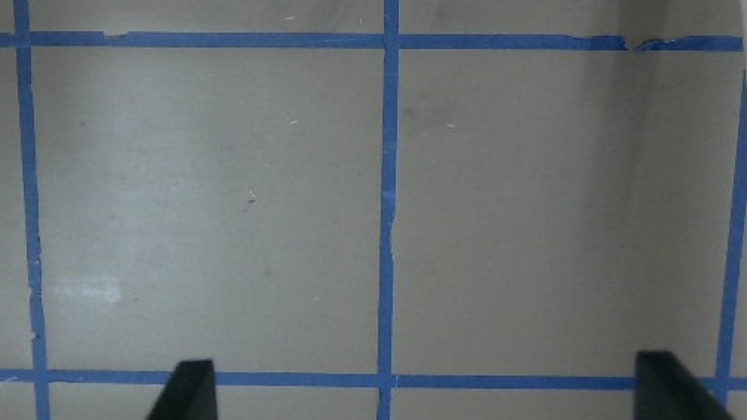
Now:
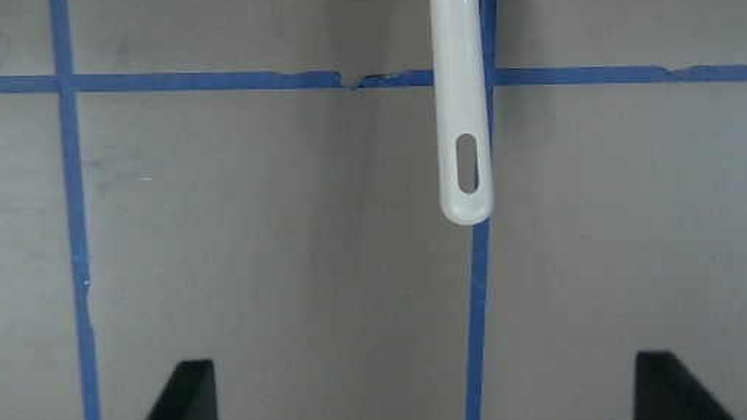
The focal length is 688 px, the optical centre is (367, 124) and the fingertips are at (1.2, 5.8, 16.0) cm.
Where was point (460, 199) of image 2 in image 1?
out of view
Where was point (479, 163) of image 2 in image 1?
out of view
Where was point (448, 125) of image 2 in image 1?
out of view
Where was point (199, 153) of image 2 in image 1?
[497, 104]
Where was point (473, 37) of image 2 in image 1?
out of view
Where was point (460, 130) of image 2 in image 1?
out of view
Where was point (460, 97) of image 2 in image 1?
out of view
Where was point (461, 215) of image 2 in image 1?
out of view
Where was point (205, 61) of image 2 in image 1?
[509, 24]
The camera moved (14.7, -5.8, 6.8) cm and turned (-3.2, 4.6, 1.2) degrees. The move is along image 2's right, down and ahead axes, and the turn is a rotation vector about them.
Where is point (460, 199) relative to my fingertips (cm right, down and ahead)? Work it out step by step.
Same point in image 1: out of view, so can't triangulate
Estimated depth ≈ 31.9 cm
Right of the camera = (x − centre x) × depth ÷ focal length = (460 − 367) × 31.9 ÷ 688 = 4.3 cm
Down from the camera = (y − centre y) × depth ÷ focal length = (199 − 124) × 31.9 ÷ 688 = 3.5 cm
Offset = (right, down, depth) − fingertips = (4.3, 3.5, 31.9) − (1.2, 5.8, 16.0) = (3.1, -2.3, 15.9) cm
If I closed now, would that point be between the fingertips? no
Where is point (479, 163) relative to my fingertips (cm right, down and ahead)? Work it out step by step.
Same point in image 1: out of view, so can't triangulate
Estimated depth ≈ 32.5 cm
Right of the camera = (x − centre x) × depth ÷ focal length = (479 − 367) × 32.5 ÷ 688 = 5.3 cm
Down from the camera = (y − centre y) × depth ÷ focal length = (163 − 124) × 32.5 ÷ 688 = 1.8 cm
Offset = (right, down, depth) − fingertips = (5.3, 1.8, 32.5) − (1.2, 5.8, 16.0) = (4.1, -4.0, 16.5) cm
If I closed now, would that point be between the fingertips? no
